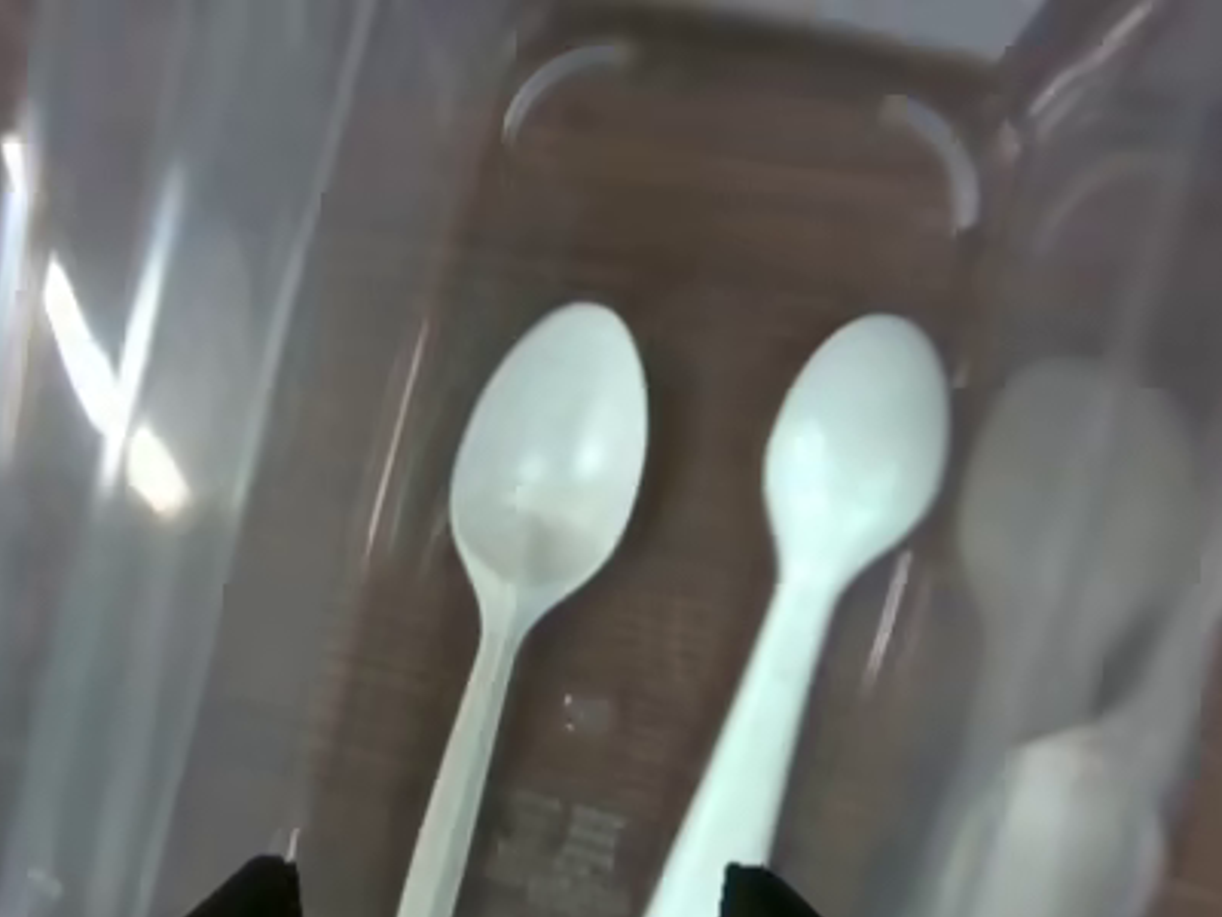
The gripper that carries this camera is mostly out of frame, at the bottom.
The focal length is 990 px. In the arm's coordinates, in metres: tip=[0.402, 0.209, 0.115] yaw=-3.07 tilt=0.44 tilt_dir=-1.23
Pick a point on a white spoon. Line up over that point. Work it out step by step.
White spoon: at (859, 444)
Spot straight below the gripper: (579, 702)
Gap right in the picture ~ 0.055 m
Gap up in the picture ~ 0.054 m
Picture right, in the arm's axes = (cos(yaw), sin(yaw)) = (cos(-3.07), sin(-3.07)) = (-0.997, -0.072)
Picture up, in the arm's axes = (-sin(yaw), cos(yaw)) = (0.072, -0.997)
Move = gap right * picture right + gap up * picture up = 0.055 * (-0.997, -0.072) + 0.054 * (0.072, -0.997) = (-0.051, -0.058) m
New position = tip + move = (0.402, 0.209) + (-0.051, -0.058) = (0.351, 0.151) m
Length of the move = sqrt((-0.051)**2 + (-0.058)**2) = 0.077 m
Lined up to begin with (within 0.02 m)? 0.077 >= 0.02, so no
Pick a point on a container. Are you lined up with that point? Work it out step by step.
Container: at (322, 181)
Spot straight below the gripper: (579, 702)
Gap right in the picture ~ -0.058 m
Gap up in the picture ~ 0.115 m
Picture right, in the arm's axes = (cos(yaw), sin(yaw)) = (cos(-3.07), sin(-3.07)) = (-0.997, -0.072)
Picture up, in the arm's axes = (-sin(yaw), cos(yaw)) = (0.072, -0.997)
Move = gap right * picture right + gap up * picture up = -0.058 * (-0.997, -0.072) + 0.115 * (0.072, -0.997) = (0.066, -0.110) m
New position = tip + move = (0.402, 0.209) + (0.066, -0.110) = (0.468, 0.099) m
Length of the move = sqrt(0.066**2 + (-0.110)**2) = 0.128 m
Lined up (within 0.02 m)? 0.128 >= 0.02, so no
